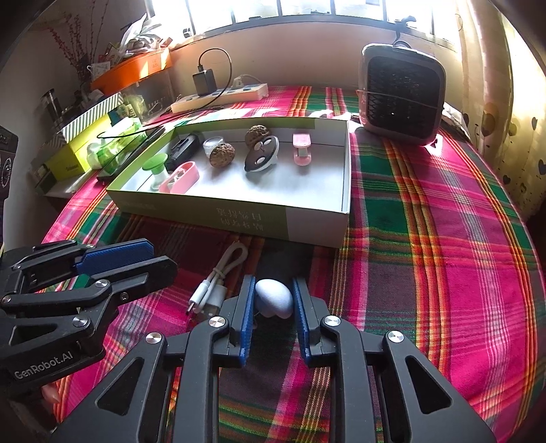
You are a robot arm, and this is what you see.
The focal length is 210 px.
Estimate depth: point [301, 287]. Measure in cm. Around 10.5 cm.
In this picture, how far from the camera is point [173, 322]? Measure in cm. About 12.0 cm.
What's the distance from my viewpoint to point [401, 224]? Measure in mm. 147 mm, roughly.
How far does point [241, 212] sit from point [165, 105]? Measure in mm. Roughly 645 mm in a straight line.
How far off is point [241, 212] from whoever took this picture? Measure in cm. The depth is 13.8 cm.
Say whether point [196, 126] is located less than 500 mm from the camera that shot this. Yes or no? yes
